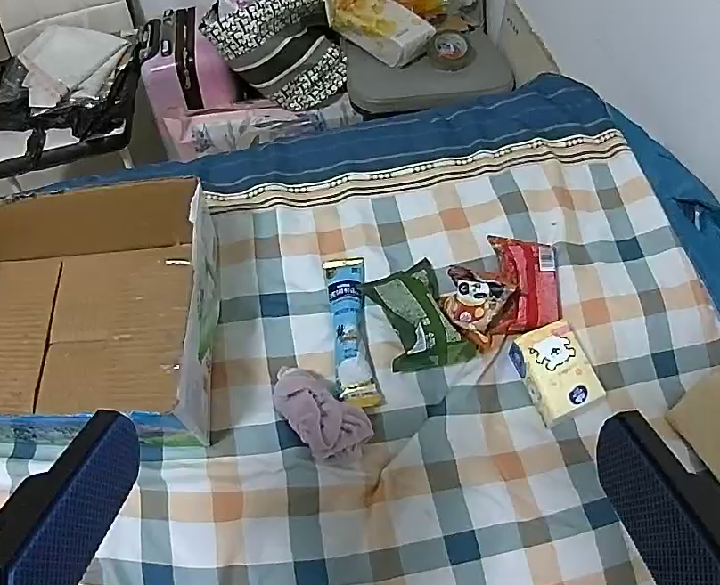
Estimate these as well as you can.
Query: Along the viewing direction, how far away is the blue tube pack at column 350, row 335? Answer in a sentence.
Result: It's roughly 55 centimeters from the lens.
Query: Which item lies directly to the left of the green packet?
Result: The blue tube-shaped pack
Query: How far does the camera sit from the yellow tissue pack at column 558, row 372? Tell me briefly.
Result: About 51 centimeters from the camera.
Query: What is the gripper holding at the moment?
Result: Nothing
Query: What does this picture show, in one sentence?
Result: Several small packets and a bunched-up pinkish-purple cloth lie on a checked bedspread beside an open cardboard box, with two dark gripper fingers in the foreground.
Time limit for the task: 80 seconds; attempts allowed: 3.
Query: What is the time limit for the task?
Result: 80 seconds
